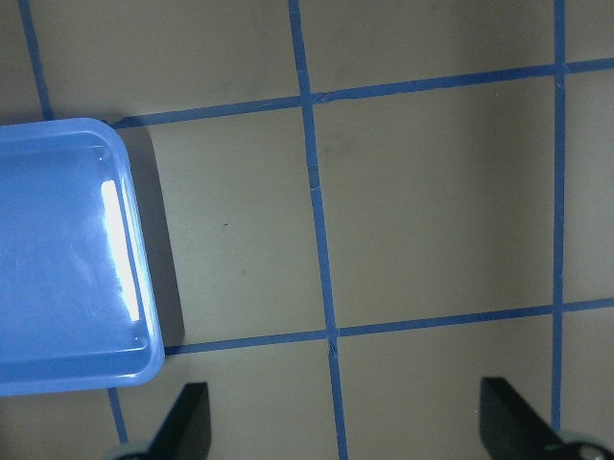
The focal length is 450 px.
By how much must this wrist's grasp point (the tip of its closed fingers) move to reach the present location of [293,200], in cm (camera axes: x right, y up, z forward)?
(-2.8, 8.7, 28.1)

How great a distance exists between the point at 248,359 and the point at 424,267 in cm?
21.0

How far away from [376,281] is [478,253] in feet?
0.350

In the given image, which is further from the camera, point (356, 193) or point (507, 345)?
point (507, 345)

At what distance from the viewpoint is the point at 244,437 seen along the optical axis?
19.76 inches

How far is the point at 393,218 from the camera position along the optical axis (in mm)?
446

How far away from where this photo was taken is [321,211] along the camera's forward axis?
44.4cm

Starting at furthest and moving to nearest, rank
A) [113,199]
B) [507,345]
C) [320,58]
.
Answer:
1. [507,345]
2. [113,199]
3. [320,58]

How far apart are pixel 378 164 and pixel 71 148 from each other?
29.6 centimetres

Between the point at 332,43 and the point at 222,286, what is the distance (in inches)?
10.24

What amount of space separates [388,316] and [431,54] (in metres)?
0.262

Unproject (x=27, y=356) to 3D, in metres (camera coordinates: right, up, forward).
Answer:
(-0.303, -0.137, 0.477)

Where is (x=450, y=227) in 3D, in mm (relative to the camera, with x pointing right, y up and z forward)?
(142, 2, 448)

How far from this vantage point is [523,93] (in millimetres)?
419

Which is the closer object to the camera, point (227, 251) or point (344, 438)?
point (227, 251)

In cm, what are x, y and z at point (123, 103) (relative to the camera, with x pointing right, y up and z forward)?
(-17.5, 12.0, 42.0)

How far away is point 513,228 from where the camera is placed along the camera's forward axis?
44.8cm

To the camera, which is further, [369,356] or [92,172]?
[369,356]

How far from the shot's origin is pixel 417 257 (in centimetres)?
45.5

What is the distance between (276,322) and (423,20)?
0.326 m

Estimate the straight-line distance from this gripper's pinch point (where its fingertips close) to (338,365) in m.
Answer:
0.334

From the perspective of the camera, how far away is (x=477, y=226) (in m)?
0.448

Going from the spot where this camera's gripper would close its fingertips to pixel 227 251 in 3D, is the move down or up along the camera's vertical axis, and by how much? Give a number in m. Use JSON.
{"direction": "up", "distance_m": 0.036}

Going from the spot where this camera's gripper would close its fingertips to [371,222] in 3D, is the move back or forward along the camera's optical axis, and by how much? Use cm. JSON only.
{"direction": "forward", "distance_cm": 28.7}

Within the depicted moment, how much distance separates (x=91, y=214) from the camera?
44.2 centimetres

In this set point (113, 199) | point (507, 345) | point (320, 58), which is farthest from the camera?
point (507, 345)

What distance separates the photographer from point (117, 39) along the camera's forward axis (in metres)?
0.408
